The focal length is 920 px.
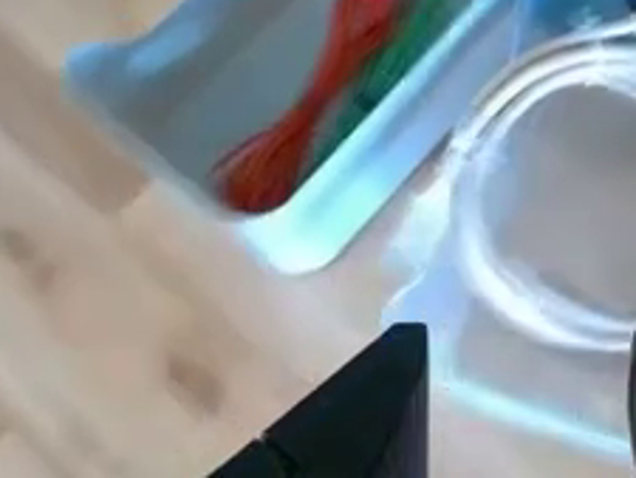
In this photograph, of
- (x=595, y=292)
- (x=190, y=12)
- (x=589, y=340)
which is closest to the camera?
(x=589, y=340)

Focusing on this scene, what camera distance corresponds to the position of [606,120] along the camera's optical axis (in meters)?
0.442

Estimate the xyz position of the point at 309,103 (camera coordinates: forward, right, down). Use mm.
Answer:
(469, -2, -69)

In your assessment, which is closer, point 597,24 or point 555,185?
point 597,24

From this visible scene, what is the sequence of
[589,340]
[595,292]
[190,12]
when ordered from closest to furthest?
[589,340]
[595,292]
[190,12]

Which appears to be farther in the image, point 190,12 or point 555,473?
point 190,12

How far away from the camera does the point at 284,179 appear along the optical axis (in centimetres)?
45.9

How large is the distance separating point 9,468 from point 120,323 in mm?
82

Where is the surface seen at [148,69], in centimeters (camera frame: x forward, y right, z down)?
(47.4, -8.2, -8.5)

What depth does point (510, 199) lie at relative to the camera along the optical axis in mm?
439

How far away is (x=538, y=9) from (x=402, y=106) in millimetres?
75

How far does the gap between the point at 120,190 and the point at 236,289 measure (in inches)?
3.59

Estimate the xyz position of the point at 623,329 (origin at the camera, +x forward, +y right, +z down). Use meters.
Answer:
(0.363, 0.126, 0.037)

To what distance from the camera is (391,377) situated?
0.088 meters

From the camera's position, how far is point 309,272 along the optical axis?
45.4cm

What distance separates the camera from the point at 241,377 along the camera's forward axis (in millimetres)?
441

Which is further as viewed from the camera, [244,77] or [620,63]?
[244,77]

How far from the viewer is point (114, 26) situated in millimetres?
552

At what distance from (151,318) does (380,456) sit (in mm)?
404

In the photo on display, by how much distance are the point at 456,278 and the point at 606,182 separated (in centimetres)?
9.8

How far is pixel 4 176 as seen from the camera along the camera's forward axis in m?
0.526

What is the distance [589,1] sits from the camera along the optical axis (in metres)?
0.394
